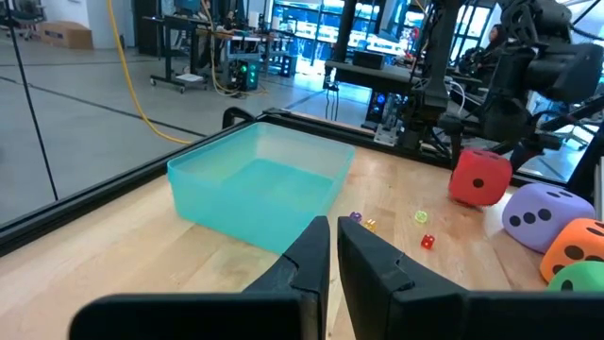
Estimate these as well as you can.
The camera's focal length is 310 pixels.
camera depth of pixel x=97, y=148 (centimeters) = 241.3
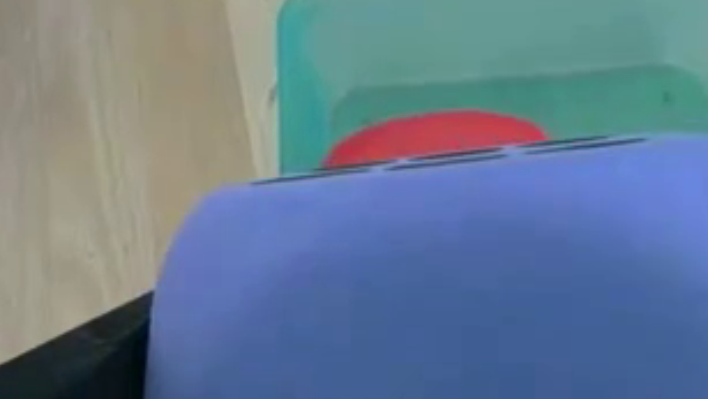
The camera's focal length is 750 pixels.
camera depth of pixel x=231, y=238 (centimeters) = 8.2
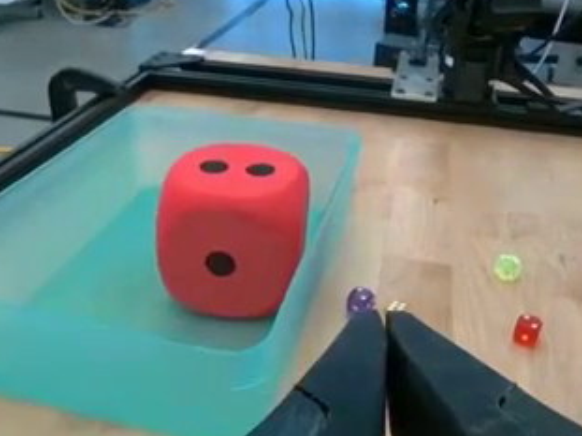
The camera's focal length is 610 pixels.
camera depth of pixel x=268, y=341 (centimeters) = 24.9
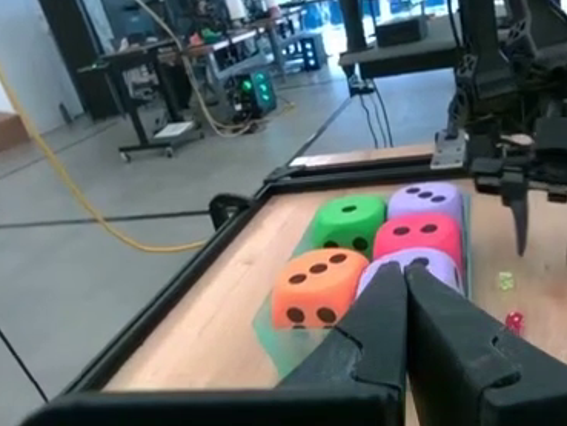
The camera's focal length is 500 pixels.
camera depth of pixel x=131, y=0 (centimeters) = 500.3
